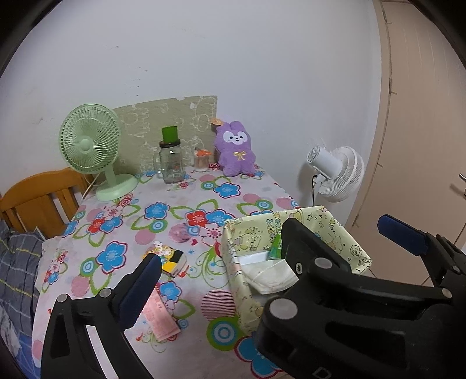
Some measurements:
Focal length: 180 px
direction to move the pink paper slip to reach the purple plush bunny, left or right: right
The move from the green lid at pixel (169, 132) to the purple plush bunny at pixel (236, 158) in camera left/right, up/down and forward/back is 21.4 centimeters to the right, 6.7 centimeters down and 10.5 centimeters forward.
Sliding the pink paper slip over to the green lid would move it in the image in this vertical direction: up.
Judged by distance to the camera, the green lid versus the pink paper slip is farther.
